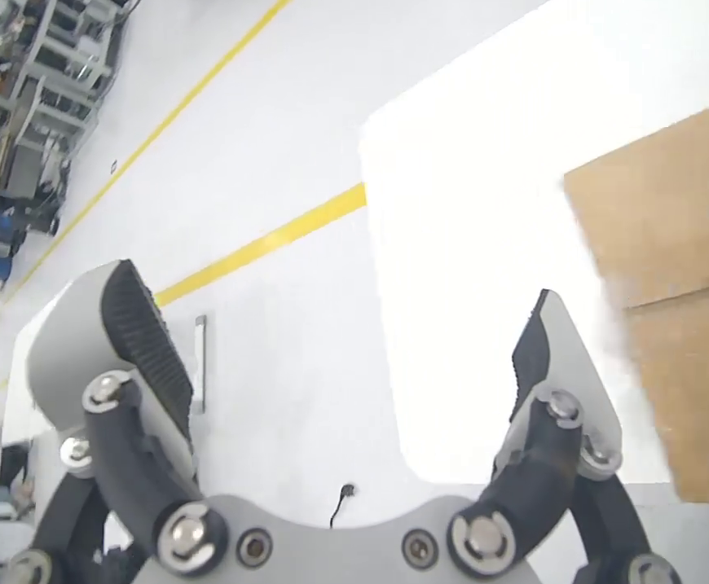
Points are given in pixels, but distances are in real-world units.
Question: How far does the point at (628, 246) sit from the point at (362, 295)?
Answer: 1.1 m

Question: What's the as-the-crow-flies distance from the point at (380, 3) to the point at (272, 34)?
Answer: 0.8 m

Question: For the point at (367, 263) and the point at (179, 337), which is farther from the camera?
Answer: The point at (179, 337)

Question: How far away from the viewer does the point at (37, 101) sit?
Answer: 3.8 m

Question: If I'm looking through this camera, how far away is the point at (628, 246)?
Answer: 0.3 m

Question: Is the point at (380, 3) in front of the point at (272, 34), as seen from the camera?
Answer: Yes

Question: What's the depth to the point at (362, 295)?
Answer: 1.4 m

